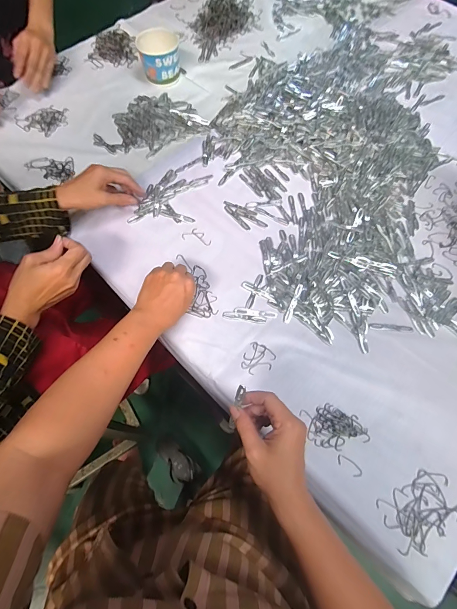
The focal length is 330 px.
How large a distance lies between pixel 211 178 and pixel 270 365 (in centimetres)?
39.0

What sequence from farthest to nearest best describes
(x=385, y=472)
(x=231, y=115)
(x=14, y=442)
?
(x=231, y=115), (x=385, y=472), (x=14, y=442)

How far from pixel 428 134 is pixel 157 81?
0.62 m

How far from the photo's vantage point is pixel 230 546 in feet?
1.32

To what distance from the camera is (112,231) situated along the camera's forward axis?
0.60 meters

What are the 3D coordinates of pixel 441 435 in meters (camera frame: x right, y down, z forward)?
(0.302, 0.186, 0.462)

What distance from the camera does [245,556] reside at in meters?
0.40

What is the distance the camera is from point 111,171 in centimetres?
55.1

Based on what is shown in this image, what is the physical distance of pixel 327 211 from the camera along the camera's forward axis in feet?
2.03

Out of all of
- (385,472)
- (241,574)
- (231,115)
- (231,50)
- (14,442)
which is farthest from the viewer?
(231,50)

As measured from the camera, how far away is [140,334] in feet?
1.37

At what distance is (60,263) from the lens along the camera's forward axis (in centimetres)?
43.9

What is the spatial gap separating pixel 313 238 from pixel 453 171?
1.144 feet

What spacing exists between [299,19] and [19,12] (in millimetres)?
682

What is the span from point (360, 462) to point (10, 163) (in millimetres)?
836

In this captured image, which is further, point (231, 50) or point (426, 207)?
point (231, 50)

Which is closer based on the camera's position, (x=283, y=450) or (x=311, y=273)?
(x=283, y=450)

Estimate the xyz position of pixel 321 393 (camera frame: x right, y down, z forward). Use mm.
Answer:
(139, 134, 487)

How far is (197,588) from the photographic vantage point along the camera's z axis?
0.29m

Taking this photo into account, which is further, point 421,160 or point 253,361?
point 421,160

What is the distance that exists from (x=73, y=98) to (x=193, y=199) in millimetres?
422

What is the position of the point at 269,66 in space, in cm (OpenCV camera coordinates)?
(9.9, -57.8, 79.2)

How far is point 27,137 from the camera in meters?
0.70
